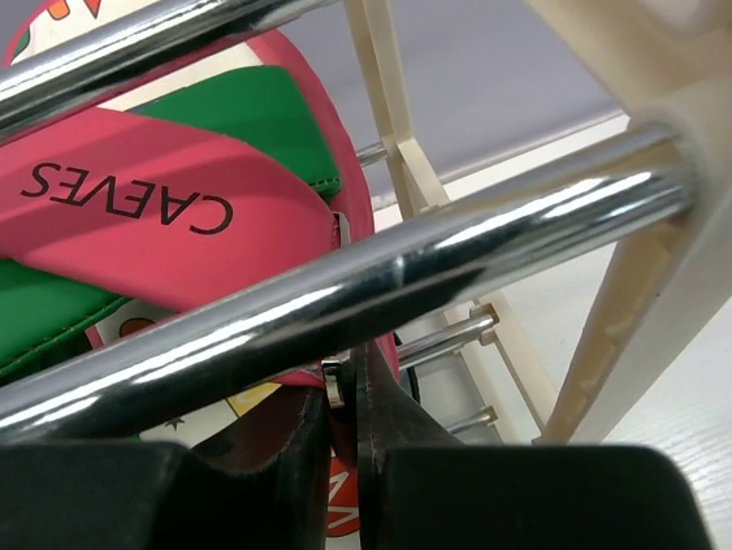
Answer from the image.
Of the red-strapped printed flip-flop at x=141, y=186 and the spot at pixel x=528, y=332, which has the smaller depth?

the red-strapped printed flip-flop at x=141, y=186

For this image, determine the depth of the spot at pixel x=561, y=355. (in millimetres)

about 392 millimetres

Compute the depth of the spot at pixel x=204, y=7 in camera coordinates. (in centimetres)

about 8.6 centimetres

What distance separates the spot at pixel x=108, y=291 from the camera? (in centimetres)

about 10.9 centimetres

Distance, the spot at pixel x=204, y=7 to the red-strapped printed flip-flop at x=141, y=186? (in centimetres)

about 3.8 centimetres

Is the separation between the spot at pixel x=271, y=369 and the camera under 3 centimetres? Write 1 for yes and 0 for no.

0

